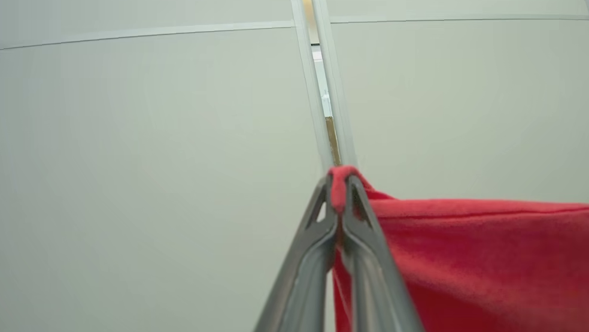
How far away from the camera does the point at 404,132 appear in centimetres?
76.6

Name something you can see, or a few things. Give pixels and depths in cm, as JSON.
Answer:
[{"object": "pale panelled wall", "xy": [125, 172], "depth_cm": 68.3}]

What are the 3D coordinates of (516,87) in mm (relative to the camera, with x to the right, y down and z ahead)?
(685, -245, 826)

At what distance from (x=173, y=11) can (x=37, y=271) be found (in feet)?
2.140

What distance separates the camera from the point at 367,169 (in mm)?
734

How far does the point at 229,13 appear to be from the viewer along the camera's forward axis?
77.1cm

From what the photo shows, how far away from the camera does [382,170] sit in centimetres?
74.3

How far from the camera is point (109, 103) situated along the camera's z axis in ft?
2.304

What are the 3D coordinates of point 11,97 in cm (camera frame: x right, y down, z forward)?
(-61.7, -14.8, 68.2)

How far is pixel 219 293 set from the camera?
66.0 cm

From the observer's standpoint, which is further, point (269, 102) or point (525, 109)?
point (525, 109)

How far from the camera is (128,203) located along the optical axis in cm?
67.4

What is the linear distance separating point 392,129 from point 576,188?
63.3cm

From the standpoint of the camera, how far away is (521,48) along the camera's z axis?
33.49 inches

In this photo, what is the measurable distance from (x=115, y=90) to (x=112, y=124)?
3.17 inches

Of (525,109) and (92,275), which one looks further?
(525,109)

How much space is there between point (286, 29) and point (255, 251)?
56.4 centimetres
